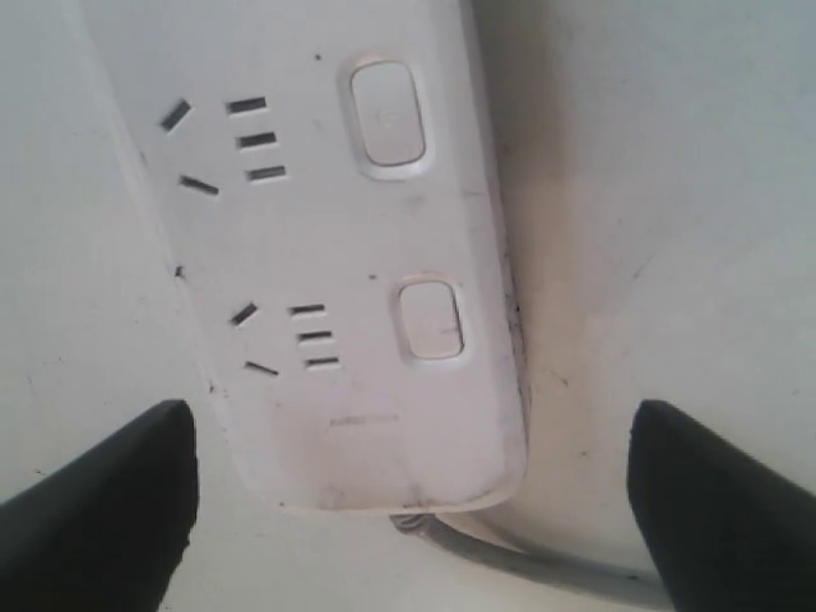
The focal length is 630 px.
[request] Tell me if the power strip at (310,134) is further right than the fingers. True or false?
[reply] false
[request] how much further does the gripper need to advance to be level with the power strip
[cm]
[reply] about 1.6 cm
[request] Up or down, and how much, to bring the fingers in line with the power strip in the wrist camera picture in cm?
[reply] up 5.6 cm
